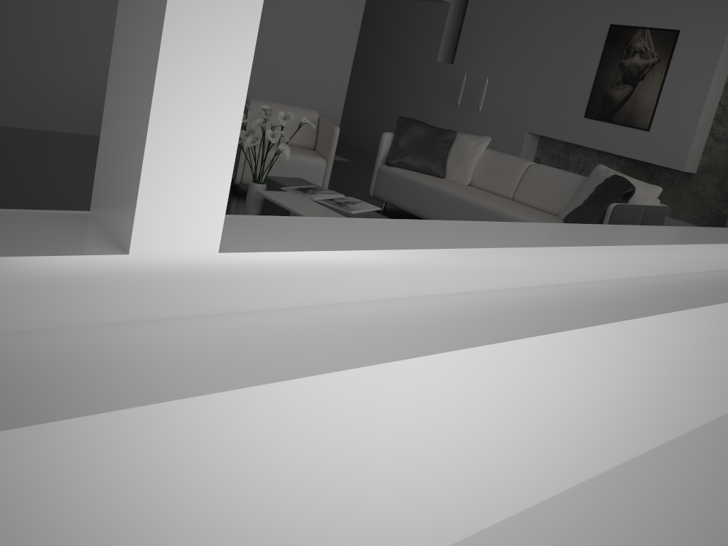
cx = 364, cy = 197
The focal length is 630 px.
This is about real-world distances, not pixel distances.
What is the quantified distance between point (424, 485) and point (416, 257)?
941 millimetres

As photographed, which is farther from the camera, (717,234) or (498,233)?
(717,234)

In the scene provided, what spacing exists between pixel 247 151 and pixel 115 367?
4549 mm

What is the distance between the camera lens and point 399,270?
72 centimetres

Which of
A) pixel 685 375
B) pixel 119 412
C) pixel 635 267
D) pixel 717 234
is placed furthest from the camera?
pixel 685 375

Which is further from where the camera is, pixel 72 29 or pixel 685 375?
pixel 72 29

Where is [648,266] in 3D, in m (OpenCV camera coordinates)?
(0.51, 0.12, 1.12)

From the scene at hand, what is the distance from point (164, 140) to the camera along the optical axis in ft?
1.64

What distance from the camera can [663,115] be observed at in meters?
6.13

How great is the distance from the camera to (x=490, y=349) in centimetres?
146

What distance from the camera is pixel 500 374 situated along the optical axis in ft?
4.99

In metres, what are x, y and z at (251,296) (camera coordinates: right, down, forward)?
(-0.11, 0.09, 0.60)

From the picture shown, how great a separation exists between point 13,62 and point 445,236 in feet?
18.6

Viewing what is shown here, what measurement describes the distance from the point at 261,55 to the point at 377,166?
7.10 feet

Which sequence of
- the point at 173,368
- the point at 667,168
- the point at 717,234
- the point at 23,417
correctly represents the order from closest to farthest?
the point at 23,417 < the point at 173,368 < the point at 717,234 < the point at 667,168

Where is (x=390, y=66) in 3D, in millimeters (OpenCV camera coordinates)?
(391, -1929, 9190)

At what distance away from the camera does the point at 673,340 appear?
216 cm

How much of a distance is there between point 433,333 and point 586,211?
3.98 m

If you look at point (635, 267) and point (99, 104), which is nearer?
point (635, 267)

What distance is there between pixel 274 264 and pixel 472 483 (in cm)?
124

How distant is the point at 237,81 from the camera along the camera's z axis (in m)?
0.53

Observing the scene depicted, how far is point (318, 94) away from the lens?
744 centimetres

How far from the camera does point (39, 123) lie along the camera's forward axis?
5659 mm
